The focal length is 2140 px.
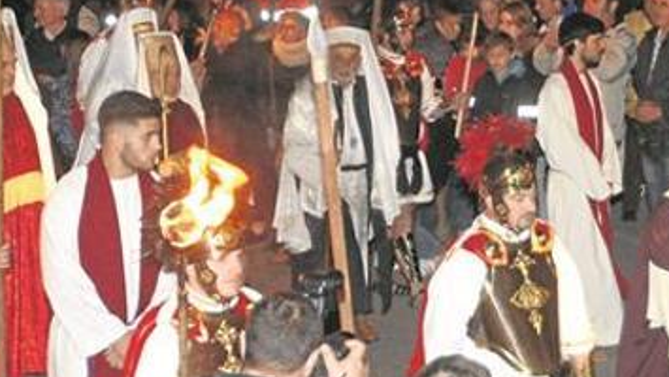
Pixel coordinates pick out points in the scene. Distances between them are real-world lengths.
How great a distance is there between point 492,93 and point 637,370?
16.0ft

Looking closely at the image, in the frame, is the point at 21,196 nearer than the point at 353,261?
Yes

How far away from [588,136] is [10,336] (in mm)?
3470

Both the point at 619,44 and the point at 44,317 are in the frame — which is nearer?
the point at 44,317

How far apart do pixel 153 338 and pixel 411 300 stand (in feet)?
19.5

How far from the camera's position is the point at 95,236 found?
9008mm

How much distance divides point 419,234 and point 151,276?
522 centimetres

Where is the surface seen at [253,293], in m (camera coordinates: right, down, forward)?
(-0.30, 0.39, 8.00)

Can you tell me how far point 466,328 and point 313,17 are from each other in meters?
1.85

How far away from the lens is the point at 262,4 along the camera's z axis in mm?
17692

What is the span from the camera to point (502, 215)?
27.7 feet

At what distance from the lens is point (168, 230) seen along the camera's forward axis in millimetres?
7743

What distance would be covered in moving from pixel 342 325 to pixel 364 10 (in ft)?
27.9

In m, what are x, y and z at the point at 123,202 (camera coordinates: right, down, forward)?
(-0.89, 0.06, 9.09)

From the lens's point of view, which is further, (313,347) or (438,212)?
(438,212)

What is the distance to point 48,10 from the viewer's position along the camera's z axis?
15.1 meters

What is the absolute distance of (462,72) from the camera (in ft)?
46.1

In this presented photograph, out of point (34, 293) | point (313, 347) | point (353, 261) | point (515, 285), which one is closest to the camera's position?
point (313, 347)

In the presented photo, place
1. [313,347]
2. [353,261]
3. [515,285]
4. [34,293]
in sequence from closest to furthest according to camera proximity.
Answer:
[313,347]
[515,285]
[34,293]
[353,261]

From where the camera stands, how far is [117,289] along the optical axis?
29.7 feet

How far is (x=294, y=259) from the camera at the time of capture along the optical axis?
43.0 ft

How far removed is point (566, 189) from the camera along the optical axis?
473 inches

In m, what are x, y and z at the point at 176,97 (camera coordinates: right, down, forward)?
(-0.82, -0.47, 11.12)
